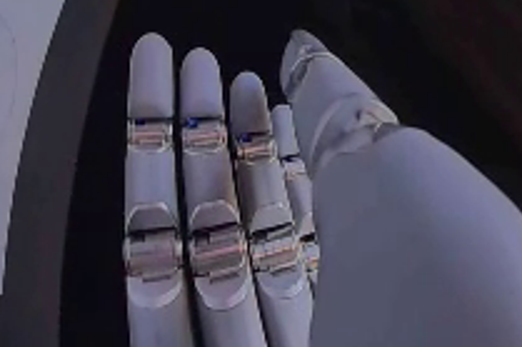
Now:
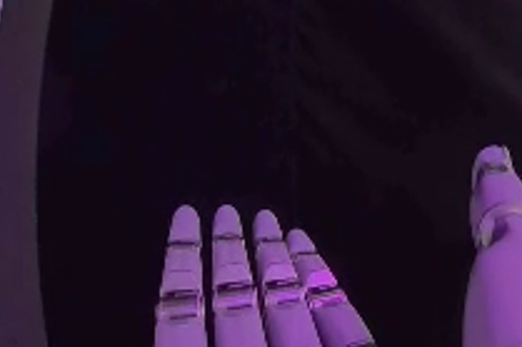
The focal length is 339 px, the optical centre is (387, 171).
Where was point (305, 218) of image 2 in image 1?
hidden
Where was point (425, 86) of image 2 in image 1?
[465, 140]
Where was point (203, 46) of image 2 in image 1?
[257, 65]
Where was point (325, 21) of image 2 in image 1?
[374, 64]
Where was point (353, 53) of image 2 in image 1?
[399, 98]
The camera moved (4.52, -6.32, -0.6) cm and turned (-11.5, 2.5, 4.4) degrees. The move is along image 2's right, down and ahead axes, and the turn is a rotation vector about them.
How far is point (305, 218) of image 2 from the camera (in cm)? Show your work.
Same point in image 1: hidden, so can't triangulate
Estimated depth ≈ 55.0 cm
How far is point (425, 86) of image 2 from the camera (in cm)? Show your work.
Same point in image 1: (465, 140)
Lens distortion: too large to triangulate
Estimated depth ≈ 70.5 cm
